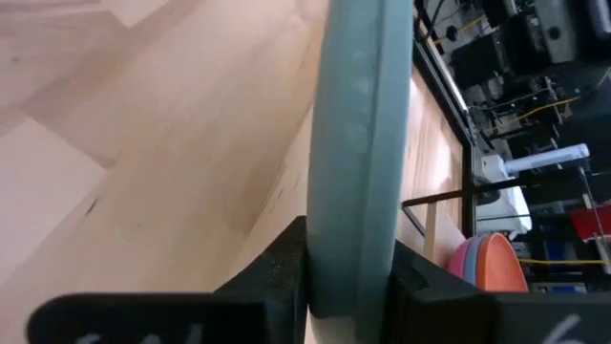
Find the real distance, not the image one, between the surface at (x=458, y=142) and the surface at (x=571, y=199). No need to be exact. ~413 cm
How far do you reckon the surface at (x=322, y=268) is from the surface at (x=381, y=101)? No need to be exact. Roughly 4 cm.
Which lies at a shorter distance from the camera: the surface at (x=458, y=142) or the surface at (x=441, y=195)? The surface at (x=441, y=195) is nearer the lens.
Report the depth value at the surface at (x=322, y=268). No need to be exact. I'd say 8 cm.
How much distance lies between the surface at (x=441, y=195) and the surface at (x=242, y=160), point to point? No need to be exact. Estimated: 25 cm.
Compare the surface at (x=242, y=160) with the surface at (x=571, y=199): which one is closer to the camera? Should be the surface at (x=242, y=160).
